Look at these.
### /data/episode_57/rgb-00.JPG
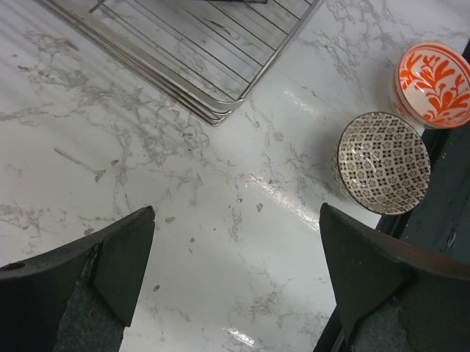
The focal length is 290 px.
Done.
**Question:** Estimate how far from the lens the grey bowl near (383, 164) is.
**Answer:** 36.3 centimetres

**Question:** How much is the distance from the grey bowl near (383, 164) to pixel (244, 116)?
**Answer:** 18.6 centimetres

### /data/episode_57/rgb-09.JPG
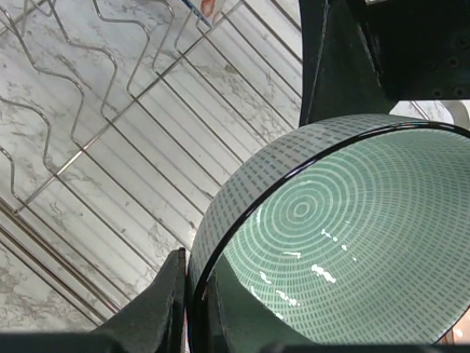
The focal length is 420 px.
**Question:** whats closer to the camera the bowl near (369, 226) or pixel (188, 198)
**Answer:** the bowl near (369, 226)

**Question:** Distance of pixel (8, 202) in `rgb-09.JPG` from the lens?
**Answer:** 31.7 centimetres

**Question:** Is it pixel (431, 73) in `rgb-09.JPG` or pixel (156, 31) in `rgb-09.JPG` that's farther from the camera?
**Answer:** pixel (156, 31) in `rgb-09.JPG`

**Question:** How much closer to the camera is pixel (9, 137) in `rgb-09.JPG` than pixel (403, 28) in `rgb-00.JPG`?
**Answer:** 10.4 centimetres

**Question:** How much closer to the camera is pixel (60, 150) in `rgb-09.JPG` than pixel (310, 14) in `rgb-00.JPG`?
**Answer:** 6.3 centimetres

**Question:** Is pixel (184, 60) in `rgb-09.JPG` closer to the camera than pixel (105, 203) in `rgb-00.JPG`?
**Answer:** no

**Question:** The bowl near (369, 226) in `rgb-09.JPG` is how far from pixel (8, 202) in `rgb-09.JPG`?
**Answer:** 27.2 centimetres

